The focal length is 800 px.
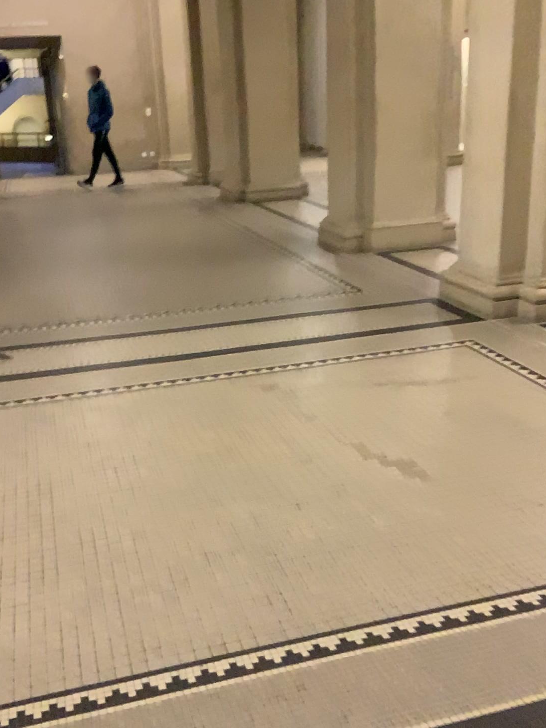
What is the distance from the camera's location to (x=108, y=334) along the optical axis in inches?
196

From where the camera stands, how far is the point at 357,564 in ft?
8.52

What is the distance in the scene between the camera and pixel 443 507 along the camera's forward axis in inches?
115

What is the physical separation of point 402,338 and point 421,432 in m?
1.40

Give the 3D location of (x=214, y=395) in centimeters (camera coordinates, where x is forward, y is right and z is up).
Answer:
(410, -30, -16)

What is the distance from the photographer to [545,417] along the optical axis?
3.67 meters

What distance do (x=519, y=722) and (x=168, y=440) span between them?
202cm

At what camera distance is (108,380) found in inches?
172

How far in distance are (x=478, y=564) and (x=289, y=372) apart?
2.00m

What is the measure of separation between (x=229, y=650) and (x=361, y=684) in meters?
0.38

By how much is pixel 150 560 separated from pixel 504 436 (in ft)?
5.50

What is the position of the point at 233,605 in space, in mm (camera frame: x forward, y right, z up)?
(2400, -120, -726)

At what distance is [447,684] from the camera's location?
80.9 inches

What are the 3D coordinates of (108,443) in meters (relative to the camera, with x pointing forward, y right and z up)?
(3.56, -0.73, -0.35)

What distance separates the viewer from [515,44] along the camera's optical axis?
486 cm

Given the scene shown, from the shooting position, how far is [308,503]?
2.98 m

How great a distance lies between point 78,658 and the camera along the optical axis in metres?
2.19
